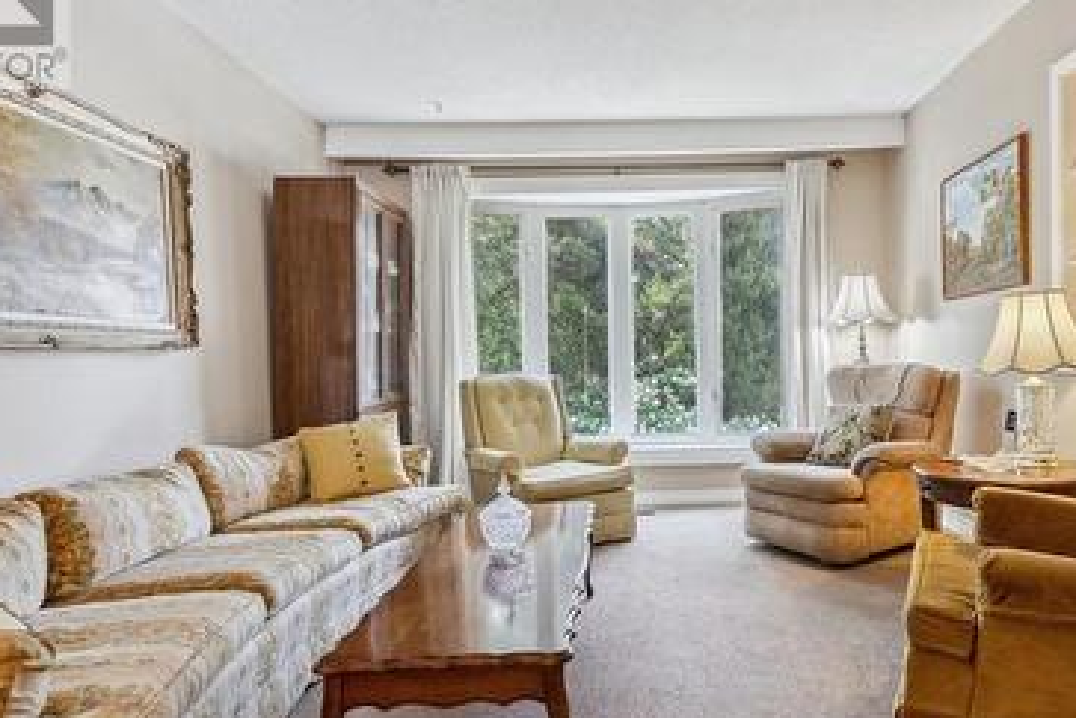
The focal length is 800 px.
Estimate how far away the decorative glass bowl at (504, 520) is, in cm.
266.8
